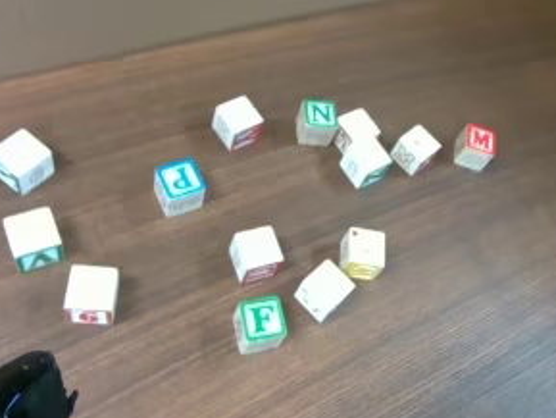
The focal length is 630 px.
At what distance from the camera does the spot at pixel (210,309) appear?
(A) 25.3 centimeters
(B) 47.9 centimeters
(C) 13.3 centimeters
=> B
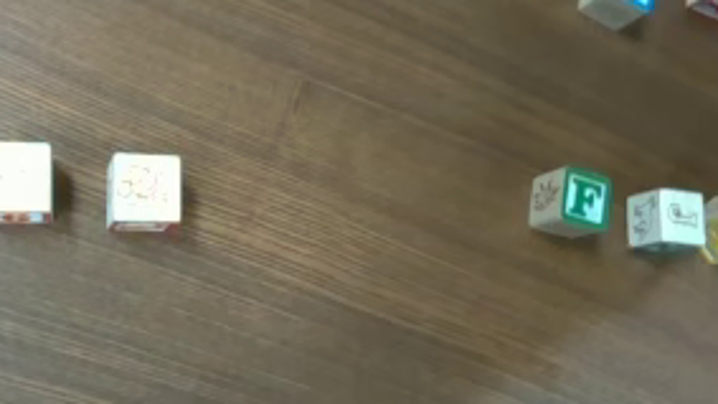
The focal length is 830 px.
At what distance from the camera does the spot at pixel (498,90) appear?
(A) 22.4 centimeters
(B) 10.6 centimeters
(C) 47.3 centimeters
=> C
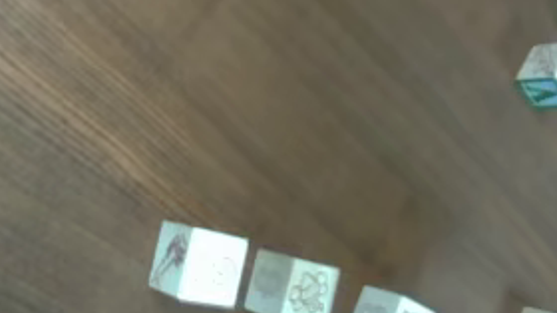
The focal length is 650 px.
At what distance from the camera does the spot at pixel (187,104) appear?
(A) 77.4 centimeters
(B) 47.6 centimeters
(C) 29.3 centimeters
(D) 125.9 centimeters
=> C
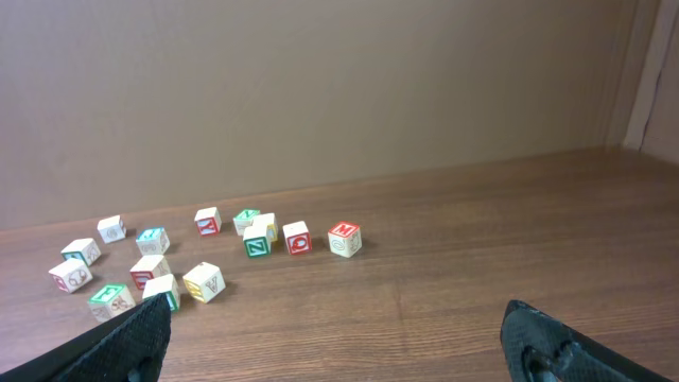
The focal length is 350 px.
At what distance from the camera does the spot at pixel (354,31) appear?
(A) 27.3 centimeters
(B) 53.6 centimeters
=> B
